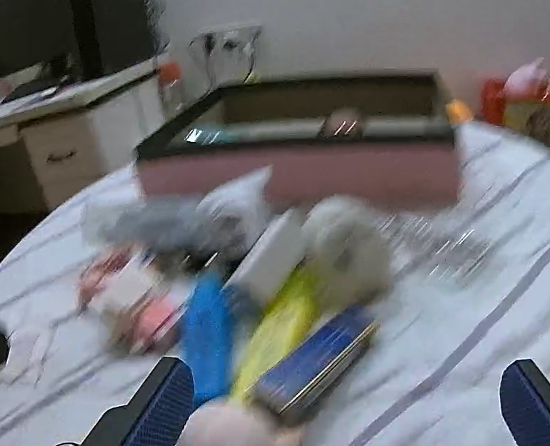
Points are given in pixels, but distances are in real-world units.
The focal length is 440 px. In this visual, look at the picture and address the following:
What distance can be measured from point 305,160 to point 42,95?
1.247 metres

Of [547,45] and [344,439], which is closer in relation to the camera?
[344,439]

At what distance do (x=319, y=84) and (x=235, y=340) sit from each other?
39.5 cm

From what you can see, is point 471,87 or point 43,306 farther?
point 471,87

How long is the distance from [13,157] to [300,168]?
225.8 centimetres

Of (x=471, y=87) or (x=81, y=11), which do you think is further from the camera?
(x=471, y=87)

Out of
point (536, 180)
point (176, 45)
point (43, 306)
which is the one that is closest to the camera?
point (43, 306)

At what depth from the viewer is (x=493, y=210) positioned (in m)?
0.304

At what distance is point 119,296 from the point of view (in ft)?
0.784

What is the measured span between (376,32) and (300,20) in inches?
10.23

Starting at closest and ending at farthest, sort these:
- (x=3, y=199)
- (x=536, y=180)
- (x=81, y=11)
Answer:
1. (x=536, y=180)
2. (x=81, y=11)
3. (x=3, y=199)

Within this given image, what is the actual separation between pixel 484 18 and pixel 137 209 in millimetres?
1360

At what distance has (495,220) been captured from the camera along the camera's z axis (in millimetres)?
292

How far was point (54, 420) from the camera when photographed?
19.5 cm

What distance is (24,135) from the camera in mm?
1209

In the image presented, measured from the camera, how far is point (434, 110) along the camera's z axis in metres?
0.488

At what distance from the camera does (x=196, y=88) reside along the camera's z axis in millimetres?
1579

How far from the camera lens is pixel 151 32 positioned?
4.802 feet

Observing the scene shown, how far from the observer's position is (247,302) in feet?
0.788

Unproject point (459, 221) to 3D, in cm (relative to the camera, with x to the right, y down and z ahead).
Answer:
(13.3, -0.2, 30.0)

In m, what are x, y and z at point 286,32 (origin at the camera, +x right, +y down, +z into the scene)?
(0.021, -0.655, 1.419)

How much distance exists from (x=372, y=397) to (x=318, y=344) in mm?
36

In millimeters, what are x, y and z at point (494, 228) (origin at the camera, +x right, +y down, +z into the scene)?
(153, 3, 283)
